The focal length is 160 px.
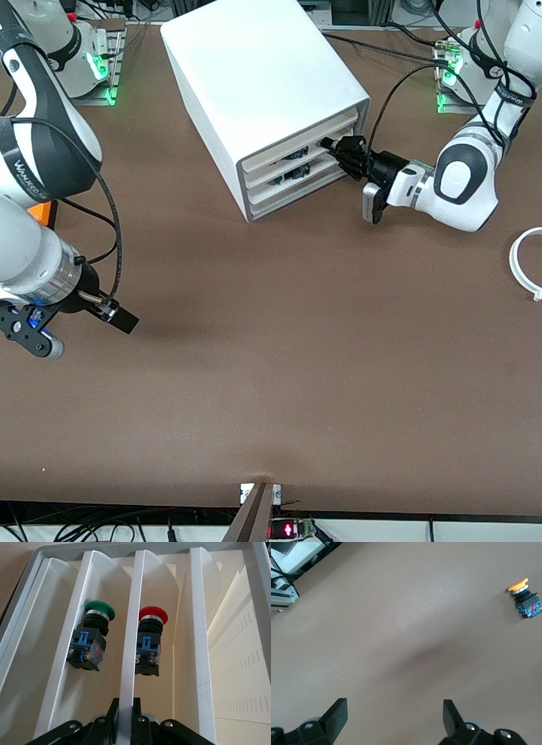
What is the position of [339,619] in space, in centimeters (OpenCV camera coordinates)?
(-18.1, -6.5, 43.1)

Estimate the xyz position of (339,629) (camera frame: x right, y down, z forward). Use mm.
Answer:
(-181, -38, 436)

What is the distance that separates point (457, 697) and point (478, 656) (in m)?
0.120

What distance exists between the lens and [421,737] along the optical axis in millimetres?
460

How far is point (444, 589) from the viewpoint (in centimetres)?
38.6

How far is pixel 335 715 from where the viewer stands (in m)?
0.125

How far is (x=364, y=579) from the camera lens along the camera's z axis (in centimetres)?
40.5

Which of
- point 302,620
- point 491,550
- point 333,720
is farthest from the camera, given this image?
point 302,620

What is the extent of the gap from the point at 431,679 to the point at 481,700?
141 mm

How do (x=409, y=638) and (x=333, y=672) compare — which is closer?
(x=409, y=638)

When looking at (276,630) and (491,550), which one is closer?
(491,550)

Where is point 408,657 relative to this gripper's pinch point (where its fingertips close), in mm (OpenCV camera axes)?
(12, -26, 261)

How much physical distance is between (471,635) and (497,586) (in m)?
0.124

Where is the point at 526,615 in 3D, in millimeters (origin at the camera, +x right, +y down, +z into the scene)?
(259, -64, 354)

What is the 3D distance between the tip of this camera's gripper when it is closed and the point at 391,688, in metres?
0.290

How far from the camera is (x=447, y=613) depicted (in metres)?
0.394

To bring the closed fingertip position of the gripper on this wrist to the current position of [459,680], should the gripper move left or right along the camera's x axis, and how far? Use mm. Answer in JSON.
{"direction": "right", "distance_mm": 143}

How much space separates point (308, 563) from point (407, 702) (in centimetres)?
45.3

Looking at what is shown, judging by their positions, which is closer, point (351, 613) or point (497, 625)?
point (497, 625)

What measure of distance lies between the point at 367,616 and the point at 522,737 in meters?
0.510

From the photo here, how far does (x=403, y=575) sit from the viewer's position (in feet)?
1.287

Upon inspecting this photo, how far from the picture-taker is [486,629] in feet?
1.277

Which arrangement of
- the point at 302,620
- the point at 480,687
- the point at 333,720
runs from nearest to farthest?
the point at 333,720 → the point at 480,687 → the point at 302,620

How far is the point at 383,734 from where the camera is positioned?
473 mm

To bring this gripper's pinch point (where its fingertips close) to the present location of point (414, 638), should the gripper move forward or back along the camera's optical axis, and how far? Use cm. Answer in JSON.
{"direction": "forward", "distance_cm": 25.1}

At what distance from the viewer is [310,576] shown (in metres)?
0.421

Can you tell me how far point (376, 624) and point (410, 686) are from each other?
18.6cm
